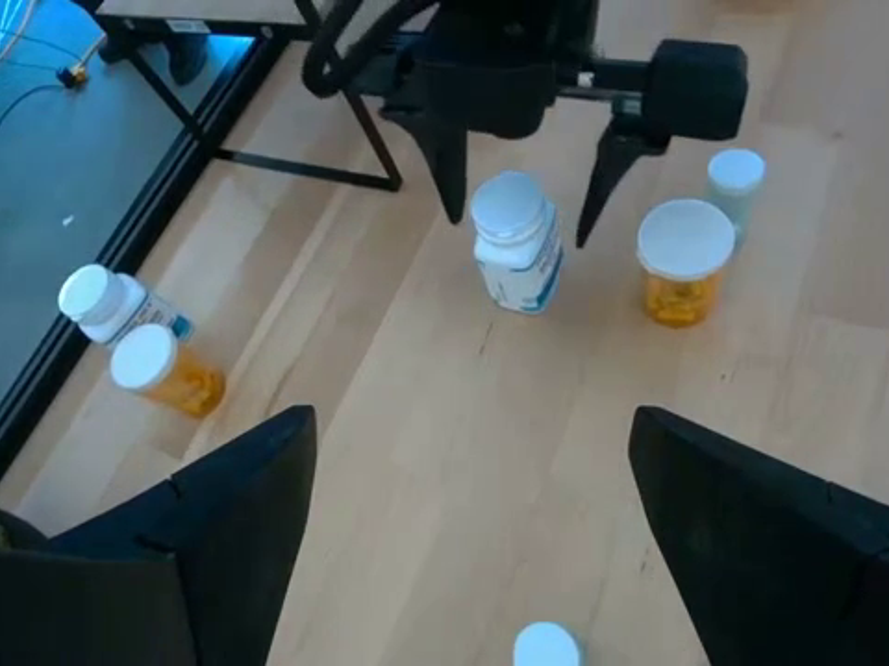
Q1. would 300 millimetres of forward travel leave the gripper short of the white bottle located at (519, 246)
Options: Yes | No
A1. No

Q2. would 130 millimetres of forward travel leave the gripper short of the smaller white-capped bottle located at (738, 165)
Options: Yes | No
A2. Yes

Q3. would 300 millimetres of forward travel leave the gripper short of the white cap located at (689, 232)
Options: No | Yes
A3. No

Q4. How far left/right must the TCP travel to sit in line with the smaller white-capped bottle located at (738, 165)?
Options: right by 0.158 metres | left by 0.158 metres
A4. right by 0.158 metres

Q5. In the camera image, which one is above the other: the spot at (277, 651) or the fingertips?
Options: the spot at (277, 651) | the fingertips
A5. the fingertips

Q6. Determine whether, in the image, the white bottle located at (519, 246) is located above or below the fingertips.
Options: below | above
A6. above

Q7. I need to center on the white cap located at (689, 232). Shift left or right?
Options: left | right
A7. right

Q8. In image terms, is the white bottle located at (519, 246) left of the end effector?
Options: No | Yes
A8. No

